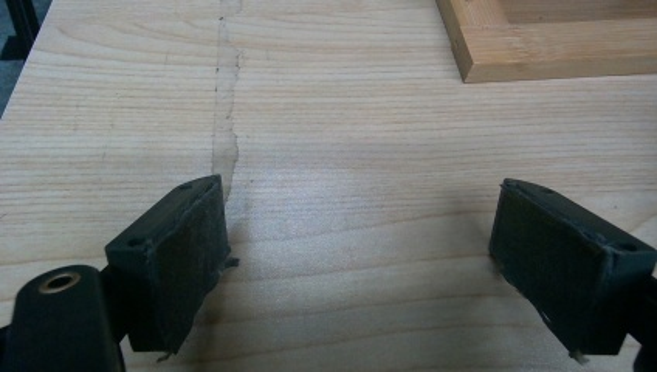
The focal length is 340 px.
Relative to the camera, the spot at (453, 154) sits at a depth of 11.6 centimeters.
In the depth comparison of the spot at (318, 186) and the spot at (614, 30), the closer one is the spot at (318, 186).
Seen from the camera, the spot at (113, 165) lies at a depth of 11.3 centimeters.
